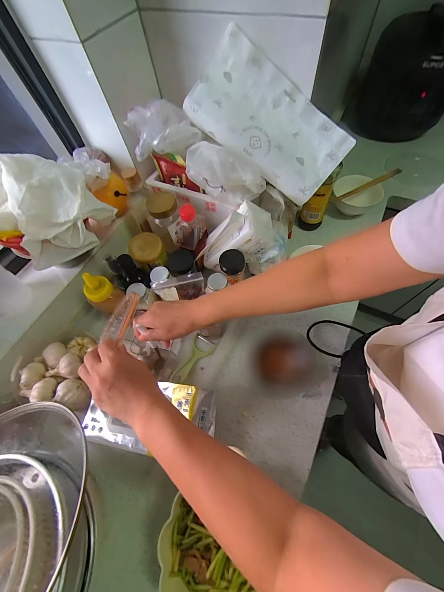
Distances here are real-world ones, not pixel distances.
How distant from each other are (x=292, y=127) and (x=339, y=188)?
0.957ft

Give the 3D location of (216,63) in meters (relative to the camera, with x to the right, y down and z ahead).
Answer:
(-0.011, -0.423, 0.435)

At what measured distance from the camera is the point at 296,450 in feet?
1.492

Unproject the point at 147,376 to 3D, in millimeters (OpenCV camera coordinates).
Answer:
(-100, 107, 321)

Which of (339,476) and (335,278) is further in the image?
(339,476)

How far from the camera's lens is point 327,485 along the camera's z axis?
955mm

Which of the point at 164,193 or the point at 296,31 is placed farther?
the point at 164,193

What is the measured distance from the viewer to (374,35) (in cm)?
86.8

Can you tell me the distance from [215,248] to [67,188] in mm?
304

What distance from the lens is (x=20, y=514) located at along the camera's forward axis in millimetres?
299

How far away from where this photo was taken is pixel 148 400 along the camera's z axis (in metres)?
0.298

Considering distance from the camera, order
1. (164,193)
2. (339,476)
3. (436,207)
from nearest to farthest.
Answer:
(436,207), (164,193), (339,476)

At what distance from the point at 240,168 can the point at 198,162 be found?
0.085m

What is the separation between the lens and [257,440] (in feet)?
1.531

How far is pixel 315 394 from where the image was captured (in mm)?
494

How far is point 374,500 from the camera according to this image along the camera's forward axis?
3.047ft

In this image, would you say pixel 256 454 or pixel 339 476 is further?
pixel 339 476

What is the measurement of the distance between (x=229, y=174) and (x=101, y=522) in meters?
0.670

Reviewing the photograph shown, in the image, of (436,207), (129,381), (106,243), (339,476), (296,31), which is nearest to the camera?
(436,207)

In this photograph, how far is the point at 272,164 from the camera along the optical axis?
47.4 cm

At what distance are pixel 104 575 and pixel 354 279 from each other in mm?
592

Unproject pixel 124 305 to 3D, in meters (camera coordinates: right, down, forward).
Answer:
(-0.187, 0.017, 0.460)

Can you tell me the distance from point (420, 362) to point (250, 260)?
371 mm
